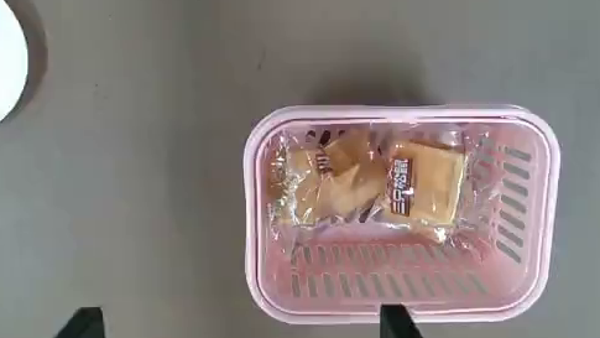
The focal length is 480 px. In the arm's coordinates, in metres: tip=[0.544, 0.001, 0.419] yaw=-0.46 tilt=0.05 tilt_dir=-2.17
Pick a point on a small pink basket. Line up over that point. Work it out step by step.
Small pink basket: pixel (338, 280)
Going straight down, the gripper lands at: (265, 154)
Gap right in the image: about 0.073 m
Gap up in the image: about -0.143 m
Image right, in the arm's axes = (cos(yaw), sin(yaw)) = (cos(-0.46), sin(-0.46)) = (0.896, -0.444)
Image up, in the arm's axes = (-sin(yaw), cos(yaw)) = (0.444, 0.896)
Move = gap right * image right + gap up * image up = 0.073 * (0.896, -0.444) + (-0.143) * (0.444, 0.896) = (0.002, -0.161) m
Target = tip + move = (0.544, 0.001) + (0.002, -0.161) = (0.546, -0.160) m
Length of the move = sqrt(0.002^2 + (-0.161)^2) = 0.161 m
Lined up before the move (within 0.02 m)? 0.161 >= 0.02, so no
